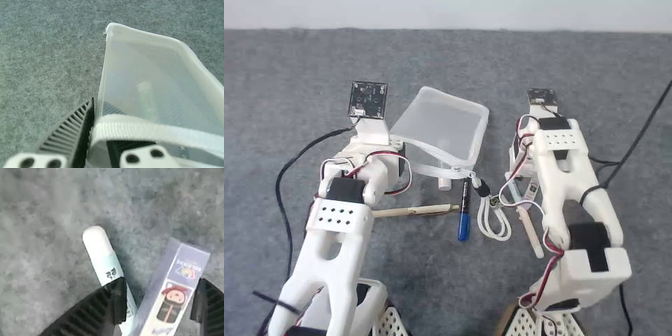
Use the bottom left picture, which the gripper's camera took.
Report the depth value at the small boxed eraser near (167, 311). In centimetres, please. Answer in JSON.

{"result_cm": 13.3}

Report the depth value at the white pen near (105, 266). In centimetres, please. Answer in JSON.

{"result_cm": 14.5}

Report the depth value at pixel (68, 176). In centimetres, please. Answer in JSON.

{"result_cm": 13.7}

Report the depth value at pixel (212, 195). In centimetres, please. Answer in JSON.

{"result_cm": 13.0}

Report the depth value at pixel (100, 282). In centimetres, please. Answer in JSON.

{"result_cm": 15.6}

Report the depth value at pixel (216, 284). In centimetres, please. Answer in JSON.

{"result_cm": 14.5}

